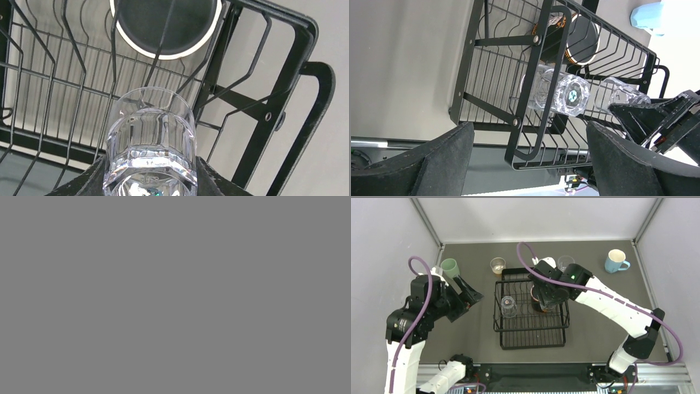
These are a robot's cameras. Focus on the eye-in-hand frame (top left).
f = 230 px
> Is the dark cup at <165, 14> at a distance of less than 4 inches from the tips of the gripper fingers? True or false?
False
